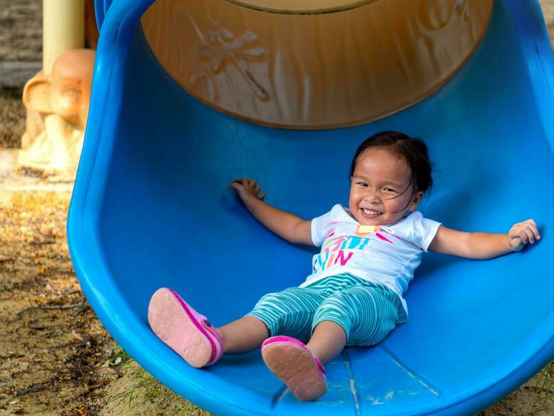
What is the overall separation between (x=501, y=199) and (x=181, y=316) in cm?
104

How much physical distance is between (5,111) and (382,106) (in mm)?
1973

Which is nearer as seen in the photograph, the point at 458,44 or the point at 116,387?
the point at 116,387

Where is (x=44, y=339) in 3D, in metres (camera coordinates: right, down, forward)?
(-0.65, 0.37, 2.99)

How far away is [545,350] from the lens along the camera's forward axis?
210cm

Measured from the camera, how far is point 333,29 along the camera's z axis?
3.61 m

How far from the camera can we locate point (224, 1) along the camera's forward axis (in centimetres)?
361

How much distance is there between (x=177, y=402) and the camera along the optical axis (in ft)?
8.63

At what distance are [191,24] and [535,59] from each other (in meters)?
1.27

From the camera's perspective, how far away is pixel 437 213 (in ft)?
9.95

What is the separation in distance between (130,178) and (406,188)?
72cm

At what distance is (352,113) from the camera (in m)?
3.43

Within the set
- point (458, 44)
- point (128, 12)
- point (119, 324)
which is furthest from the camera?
point (458, 44)

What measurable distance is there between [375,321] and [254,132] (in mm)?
1061

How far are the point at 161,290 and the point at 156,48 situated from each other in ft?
4.19

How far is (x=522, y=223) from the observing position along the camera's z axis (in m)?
2.55

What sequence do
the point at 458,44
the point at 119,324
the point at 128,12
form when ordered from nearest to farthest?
1. the point at 119,324
2. the point at 128,12
3. the point at 458,44

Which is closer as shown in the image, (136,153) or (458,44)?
(136,153)

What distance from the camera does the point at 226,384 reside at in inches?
83.1

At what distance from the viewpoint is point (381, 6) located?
11.9 ft

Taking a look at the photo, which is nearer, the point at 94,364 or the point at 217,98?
the point at 94,364

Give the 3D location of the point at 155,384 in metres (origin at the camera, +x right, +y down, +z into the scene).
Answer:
(-0.31, 0.45, 2.72)

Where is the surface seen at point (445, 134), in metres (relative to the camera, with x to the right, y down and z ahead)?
(0.52, -0.22, 3.23)
